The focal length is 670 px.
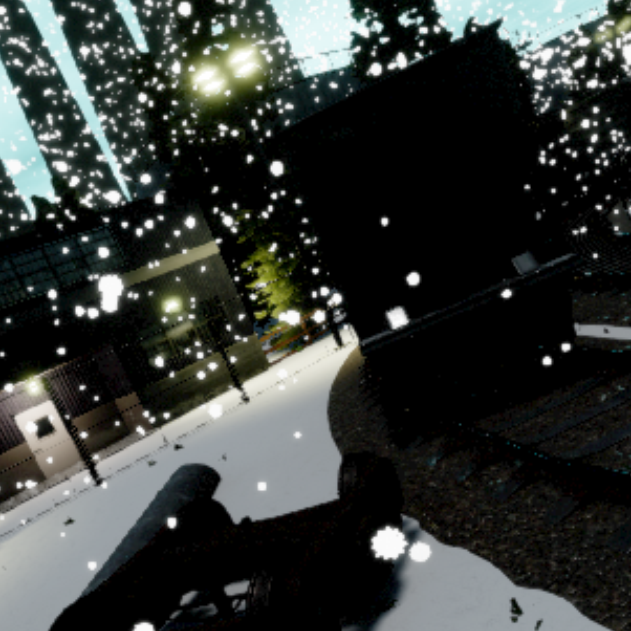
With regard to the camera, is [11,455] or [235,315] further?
[235,315]

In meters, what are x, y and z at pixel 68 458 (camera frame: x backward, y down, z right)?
(-23.61, 5.24, -9.10)

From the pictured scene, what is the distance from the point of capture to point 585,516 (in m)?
5.14

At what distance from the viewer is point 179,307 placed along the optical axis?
2582 cm

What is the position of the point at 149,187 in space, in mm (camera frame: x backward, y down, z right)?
(-46872, -8139, -11202)

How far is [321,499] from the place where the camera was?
335 inches

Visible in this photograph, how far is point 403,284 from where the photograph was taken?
9350 mm

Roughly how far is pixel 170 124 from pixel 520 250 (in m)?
32.0

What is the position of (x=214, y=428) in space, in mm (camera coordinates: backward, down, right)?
(-18326, 3200, -2832)

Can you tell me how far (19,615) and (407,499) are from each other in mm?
5977

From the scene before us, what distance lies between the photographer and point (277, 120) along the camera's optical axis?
4308cm

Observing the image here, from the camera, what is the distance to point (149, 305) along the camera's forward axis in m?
25.1

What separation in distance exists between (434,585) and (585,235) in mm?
20997

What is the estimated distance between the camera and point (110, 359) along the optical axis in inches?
954

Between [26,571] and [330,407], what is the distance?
6.85m

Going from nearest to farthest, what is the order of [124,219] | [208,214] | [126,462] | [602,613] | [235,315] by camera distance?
[602,613], [126,462], [124,219], [235,315], [208,214]

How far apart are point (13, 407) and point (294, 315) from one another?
18300 millimetres

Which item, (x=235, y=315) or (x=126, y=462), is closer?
(x=126, y=462)

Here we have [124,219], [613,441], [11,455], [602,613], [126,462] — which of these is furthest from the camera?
[124,219]

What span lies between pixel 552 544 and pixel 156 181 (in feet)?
144

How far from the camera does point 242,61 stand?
23.7 m

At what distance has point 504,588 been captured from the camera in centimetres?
478

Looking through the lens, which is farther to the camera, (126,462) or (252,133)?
(252,133)
